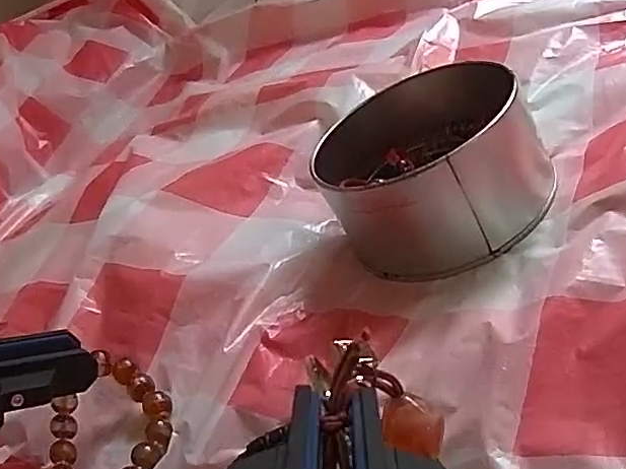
Estimate the width of the metal tin at pixel (454, 213): is it below 20 cm? Yes or no? Yes.
With the gripper camera fixed, should the metal tin at pixel (454, 213) be shifted right or left to centre it horizontally? Left.
